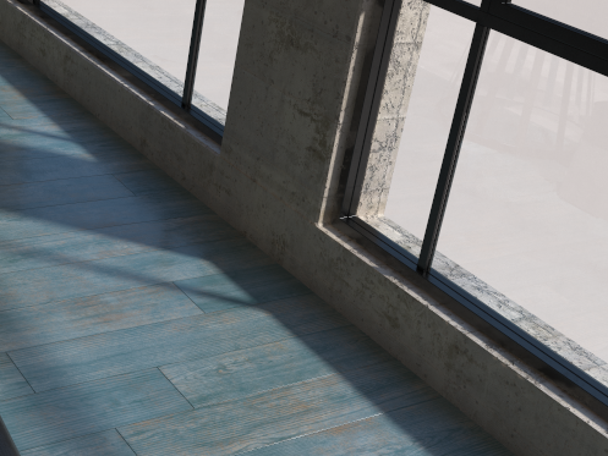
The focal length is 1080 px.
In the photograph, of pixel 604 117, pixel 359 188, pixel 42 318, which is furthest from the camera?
pixel 359 188

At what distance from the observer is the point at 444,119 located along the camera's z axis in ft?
8.09

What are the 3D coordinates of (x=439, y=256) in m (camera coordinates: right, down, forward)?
(0.31, 0.06, 2.54)

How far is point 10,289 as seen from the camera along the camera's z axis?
100.0 inches

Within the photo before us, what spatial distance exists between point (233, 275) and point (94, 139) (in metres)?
0.92

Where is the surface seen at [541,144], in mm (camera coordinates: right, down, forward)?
(482, -172, 2261)

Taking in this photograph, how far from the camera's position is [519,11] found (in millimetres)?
2247

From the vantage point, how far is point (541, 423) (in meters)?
2.27

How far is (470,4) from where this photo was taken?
92.9 inches

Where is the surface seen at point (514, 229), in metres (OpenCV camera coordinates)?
(0.44, 0.00, 2.35)

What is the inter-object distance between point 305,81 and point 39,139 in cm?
108

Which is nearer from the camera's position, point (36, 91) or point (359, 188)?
point (359, 188)

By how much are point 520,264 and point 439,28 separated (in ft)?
1.81

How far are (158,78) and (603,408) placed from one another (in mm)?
1824

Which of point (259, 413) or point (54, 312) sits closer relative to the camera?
point (259, 413)

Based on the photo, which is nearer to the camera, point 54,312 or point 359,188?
point 54,312

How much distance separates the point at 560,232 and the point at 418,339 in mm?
444

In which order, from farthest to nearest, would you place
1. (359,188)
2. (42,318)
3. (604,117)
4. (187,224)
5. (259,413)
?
1. (187,224)
2. (359,188)
3. (42,318)
4. (259,413)
5. (604,117)

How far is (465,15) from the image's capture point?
7.75ft

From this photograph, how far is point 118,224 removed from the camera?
9.69ft

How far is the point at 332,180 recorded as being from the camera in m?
2.73

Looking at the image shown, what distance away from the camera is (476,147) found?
2.40 m

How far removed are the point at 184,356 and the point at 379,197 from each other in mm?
629
